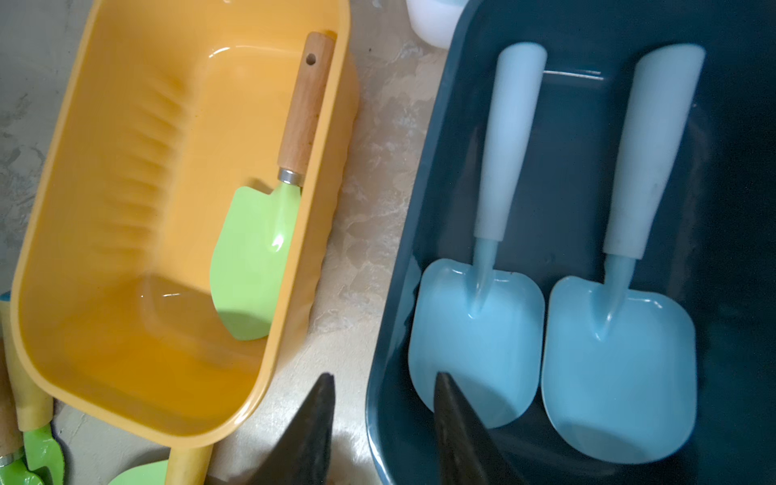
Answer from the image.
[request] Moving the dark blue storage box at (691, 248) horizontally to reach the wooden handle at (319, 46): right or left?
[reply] Left.
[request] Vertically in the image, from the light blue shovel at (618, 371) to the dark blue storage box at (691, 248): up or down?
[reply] Up.
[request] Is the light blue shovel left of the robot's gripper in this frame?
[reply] Nope.
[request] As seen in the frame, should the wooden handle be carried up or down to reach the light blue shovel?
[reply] Down.
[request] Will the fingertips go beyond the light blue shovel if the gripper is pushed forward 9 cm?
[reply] Yep.
